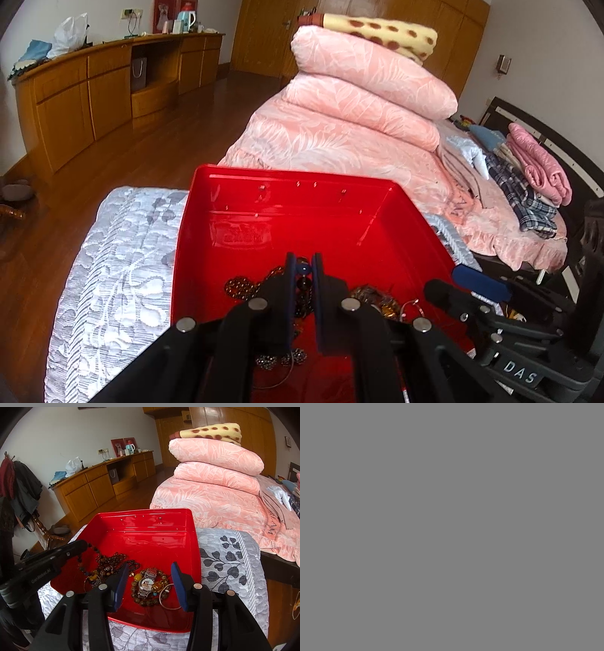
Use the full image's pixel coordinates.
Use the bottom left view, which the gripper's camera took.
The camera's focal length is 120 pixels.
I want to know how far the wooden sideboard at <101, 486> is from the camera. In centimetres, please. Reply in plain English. Along the camera's viewing axis, the wooden sideboard at <101, 486> is 147 cm out.
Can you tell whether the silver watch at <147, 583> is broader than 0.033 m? no
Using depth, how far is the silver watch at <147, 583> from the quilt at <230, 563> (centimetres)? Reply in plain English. Straight-line distance, the silver watch at <147, 583> to the quilt at <230, 563>: 17 cm.
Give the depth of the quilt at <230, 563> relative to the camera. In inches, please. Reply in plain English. The quilt at <230, 563> is at a depth of 7 in.
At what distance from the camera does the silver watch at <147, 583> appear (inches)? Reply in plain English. Along the camera's viewing axis, the silver watch at <147, 583> is 7 in out.
